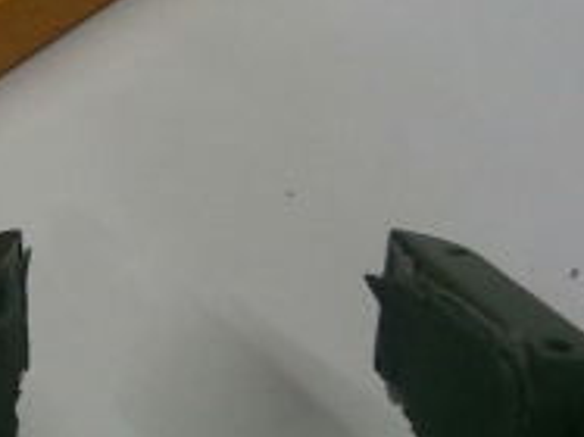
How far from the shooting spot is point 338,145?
0.162 metres

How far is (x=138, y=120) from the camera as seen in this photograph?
0.159 meters

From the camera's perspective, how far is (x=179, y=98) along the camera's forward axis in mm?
163

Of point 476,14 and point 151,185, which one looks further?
point 476,14

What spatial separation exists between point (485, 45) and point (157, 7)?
0.083 m

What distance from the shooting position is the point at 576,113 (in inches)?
6.84

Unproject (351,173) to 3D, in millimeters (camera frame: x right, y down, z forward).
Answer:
(12, -10, 158)

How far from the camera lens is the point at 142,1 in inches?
7.02

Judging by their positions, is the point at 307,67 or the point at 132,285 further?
the point at 307,67

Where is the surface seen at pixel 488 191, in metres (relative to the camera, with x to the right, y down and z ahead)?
(0.041, -0.006, 0.160)

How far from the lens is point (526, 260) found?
0.152 metres

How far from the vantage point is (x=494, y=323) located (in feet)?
0.257

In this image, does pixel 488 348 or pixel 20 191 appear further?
pixel 20 191

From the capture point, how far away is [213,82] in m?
0.167

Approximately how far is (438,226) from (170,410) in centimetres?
6.9

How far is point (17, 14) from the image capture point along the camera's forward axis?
0.149 metres

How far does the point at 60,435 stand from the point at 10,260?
0.050 metres

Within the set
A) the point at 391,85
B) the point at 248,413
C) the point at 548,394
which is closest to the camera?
the point at 548,394

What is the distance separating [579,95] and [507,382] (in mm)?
121

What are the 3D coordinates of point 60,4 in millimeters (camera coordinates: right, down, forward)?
(-56, -52, 159)

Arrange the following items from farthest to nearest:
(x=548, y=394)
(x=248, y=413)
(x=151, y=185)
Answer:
(x=151, y=185), (x=248, y=413), (x=548, y=394)

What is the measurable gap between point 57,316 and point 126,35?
0.258 ft
